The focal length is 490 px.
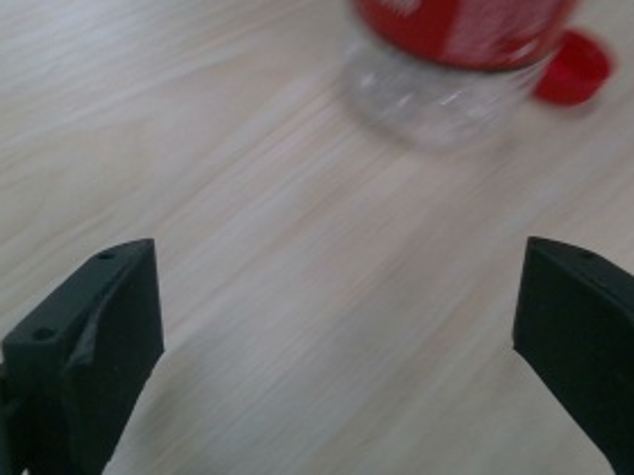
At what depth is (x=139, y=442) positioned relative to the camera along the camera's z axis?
10.8 cm

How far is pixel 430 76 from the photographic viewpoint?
140 mm

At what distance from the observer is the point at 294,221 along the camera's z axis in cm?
14.3

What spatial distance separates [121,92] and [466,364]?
0.136 m

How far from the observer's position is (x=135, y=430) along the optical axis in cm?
10.9

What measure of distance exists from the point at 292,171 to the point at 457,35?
59mm

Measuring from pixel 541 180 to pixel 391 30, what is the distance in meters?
0.070

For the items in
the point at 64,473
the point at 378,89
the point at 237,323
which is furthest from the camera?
the point at 378,89

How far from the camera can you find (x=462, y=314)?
0.135m

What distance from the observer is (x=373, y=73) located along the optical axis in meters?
0.150

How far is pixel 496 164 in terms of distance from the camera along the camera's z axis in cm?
16.4

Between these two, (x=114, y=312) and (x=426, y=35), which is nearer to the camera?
(x=114, y=312)

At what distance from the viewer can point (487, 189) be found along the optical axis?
0.158 m

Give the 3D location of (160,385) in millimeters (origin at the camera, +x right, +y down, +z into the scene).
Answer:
(-37, 35, 115)

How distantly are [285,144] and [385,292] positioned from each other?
0.058m

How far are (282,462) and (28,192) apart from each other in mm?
103

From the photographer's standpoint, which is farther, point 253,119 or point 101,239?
point 253,119

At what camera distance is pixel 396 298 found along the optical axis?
134mm

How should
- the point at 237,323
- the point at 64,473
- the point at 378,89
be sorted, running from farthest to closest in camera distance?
the point at 378,89 > the point at 237,323 > the point at 64,473

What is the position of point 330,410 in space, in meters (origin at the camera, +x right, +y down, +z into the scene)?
(0.003, 0.041, 0.117)

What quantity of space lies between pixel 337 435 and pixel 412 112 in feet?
0.319

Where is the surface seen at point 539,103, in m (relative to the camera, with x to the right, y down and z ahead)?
(0.080, -0.048, 0.181)

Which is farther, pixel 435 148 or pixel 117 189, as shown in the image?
pixel 435 148
